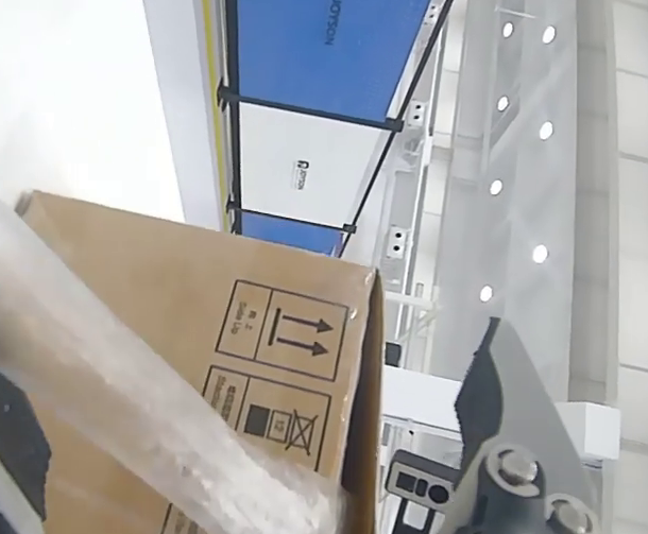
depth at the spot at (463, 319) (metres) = 9.7
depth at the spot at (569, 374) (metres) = 9.0
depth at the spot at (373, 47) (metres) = 2.8
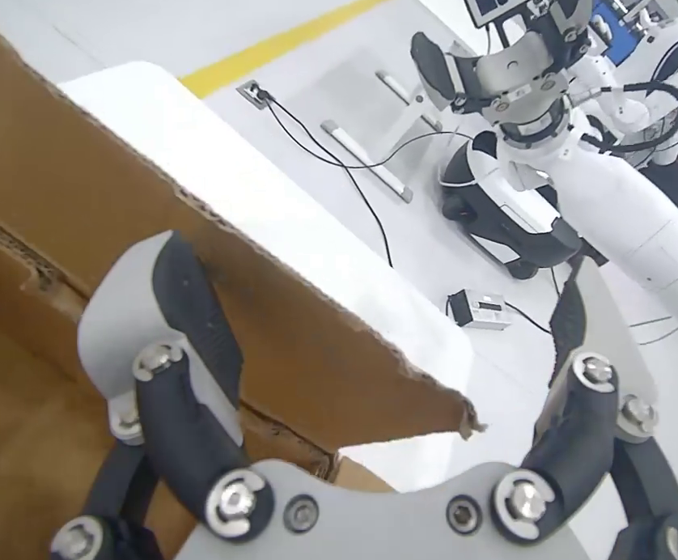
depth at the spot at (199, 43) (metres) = 1.5
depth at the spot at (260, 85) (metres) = 1.6
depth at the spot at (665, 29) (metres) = 1.1
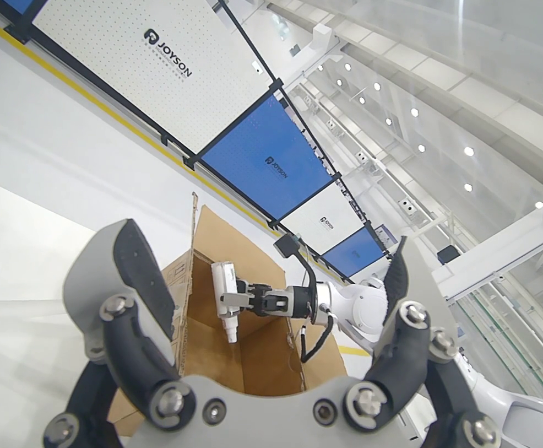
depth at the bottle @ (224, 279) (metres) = 0.4
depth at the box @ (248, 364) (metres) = 0.6
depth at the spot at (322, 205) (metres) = 3.8
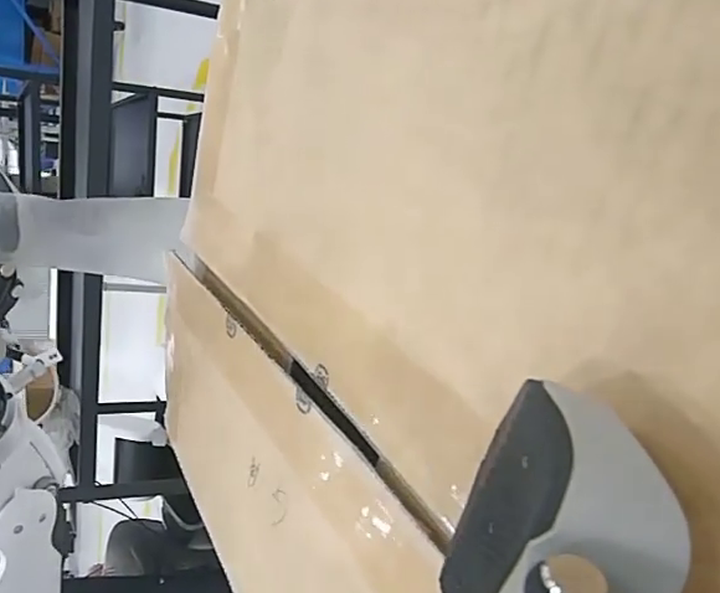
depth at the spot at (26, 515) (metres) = 0.4
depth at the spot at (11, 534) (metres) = 0.3
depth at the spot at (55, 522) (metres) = 0.4
